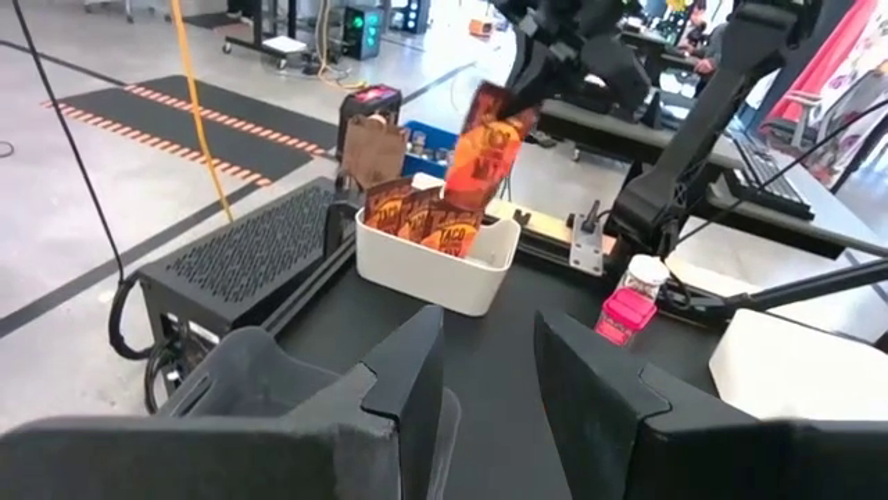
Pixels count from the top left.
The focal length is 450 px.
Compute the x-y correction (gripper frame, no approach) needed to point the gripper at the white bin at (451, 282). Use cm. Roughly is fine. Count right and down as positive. [-1, 16]
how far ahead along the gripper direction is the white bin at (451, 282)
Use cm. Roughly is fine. 40
